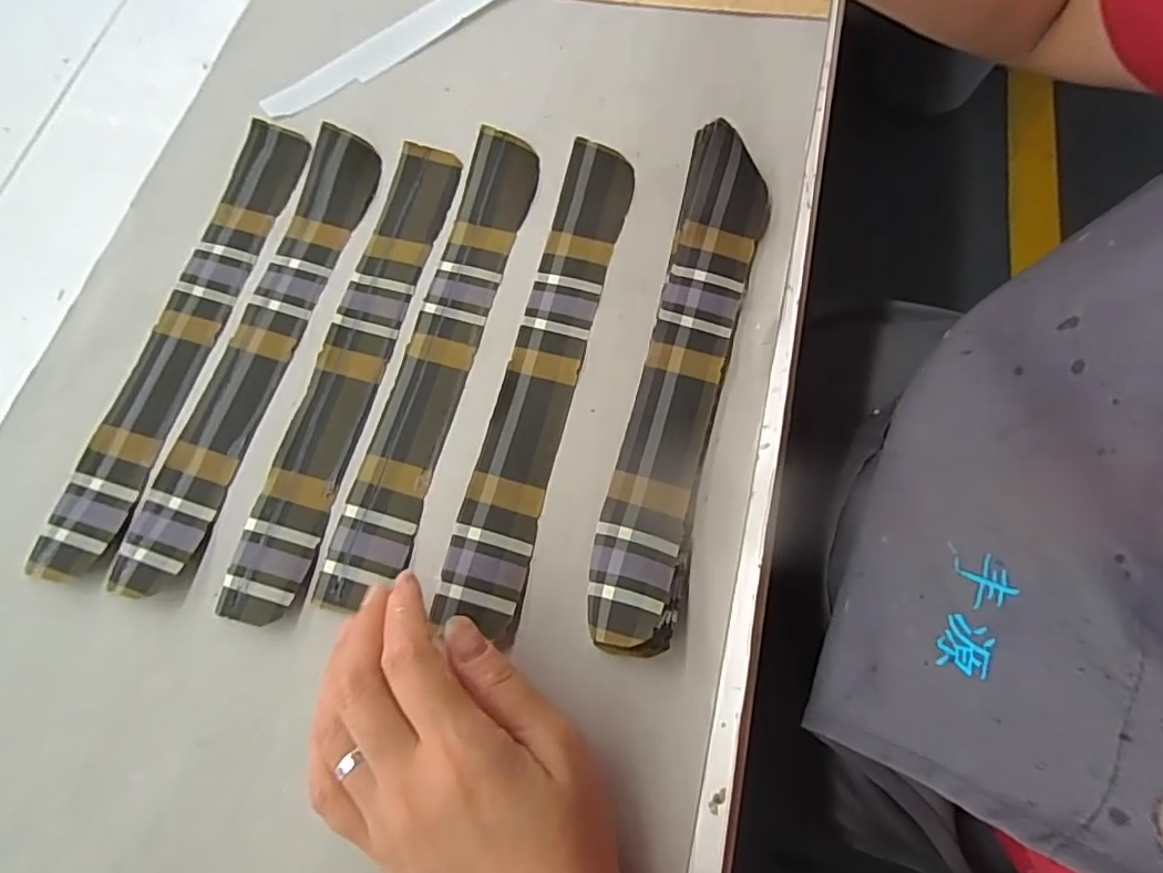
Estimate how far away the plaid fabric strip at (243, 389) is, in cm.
31.4
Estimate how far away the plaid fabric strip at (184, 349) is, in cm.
31.9
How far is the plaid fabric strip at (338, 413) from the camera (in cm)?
31.2
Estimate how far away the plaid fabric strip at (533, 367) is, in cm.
30.6
